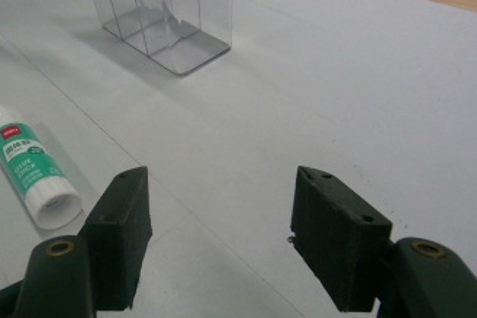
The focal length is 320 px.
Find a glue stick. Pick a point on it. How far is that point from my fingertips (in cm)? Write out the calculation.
Where the fingertips would meet: at (218, 192), depth ≈ 11.2 cm
Glue stick: at (48, 193), depth ≈ 15.7 cm
Forward = object depth − fingertip depth = 15.7 − 11.2 = 4.5 cm
Right of the fingertips ≈ -8.1 cm
Down from the fingertips ≈ 0.4 cm
Distance = √(forward² + right² + down²) = √(4.5² + (-8.1)² + 0.4²) = 9.3 cm
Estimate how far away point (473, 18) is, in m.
0.262
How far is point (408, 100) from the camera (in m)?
0.209
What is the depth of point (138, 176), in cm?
9.5
